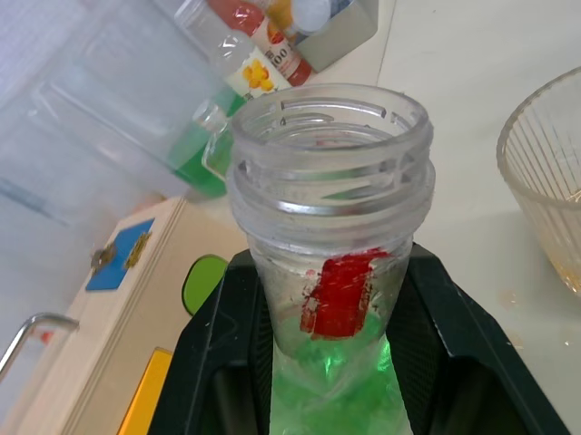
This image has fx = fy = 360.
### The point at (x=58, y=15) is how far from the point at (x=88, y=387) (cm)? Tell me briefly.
The Euclidean distance from the point at (x=88, y=387) to the point at (x=58, y=15) measures 53.1 cm.

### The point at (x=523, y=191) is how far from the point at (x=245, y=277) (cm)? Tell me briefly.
The Euclidean distance from the point at (x=245, y=277) to the point at (x=523, y=191) measures 11.0 cm.

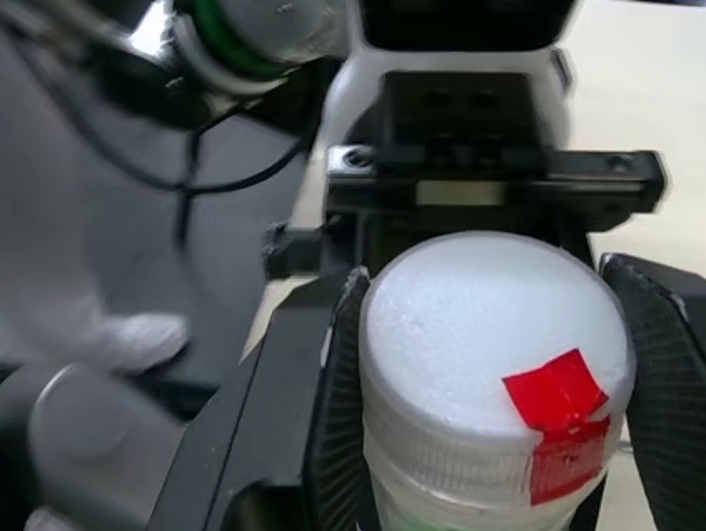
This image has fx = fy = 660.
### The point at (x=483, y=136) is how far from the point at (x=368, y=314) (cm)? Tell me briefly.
The Euclidean distance from the point at (x=368, y=314) to the point at (x=483, y=136) measures 6.0 cm.

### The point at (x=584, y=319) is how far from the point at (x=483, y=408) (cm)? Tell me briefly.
The Euclidean distance from the point at (x=483, y=408) to the point at (x=584, y=319) measures 1.9 cm.

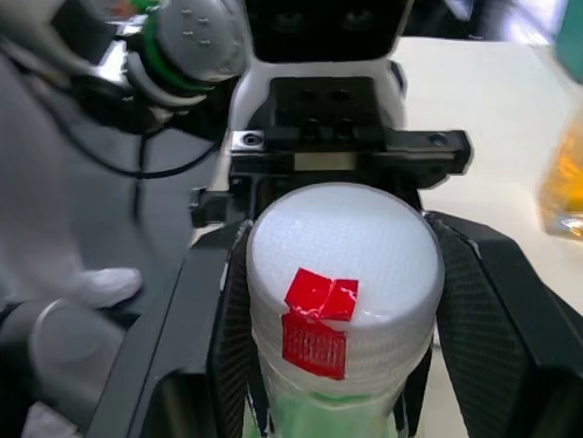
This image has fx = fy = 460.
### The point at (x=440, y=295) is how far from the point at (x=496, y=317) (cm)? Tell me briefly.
The Euclidean distance from the point at (x=496, y=317) to the point at (x=440, y=295) measures 1.8 cm.

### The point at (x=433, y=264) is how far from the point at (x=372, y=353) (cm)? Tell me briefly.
The Euclidean distance from the point at (x=372, y=353) to the point at (x=433, y=264) measures 1.9 cm.

